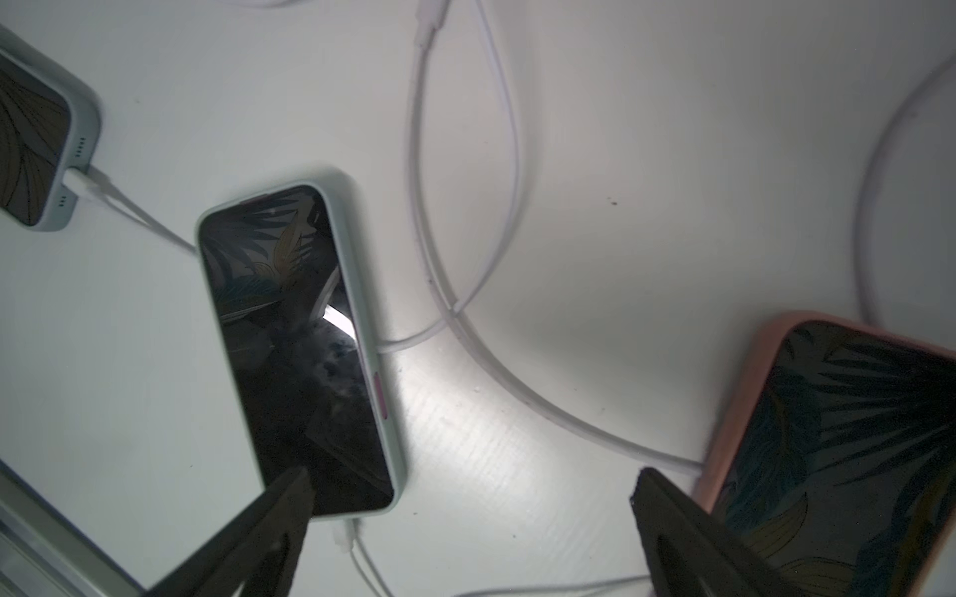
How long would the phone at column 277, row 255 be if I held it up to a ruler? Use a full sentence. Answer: The longest visible dimension of the phone at column 277, row 255 is 5.8in.
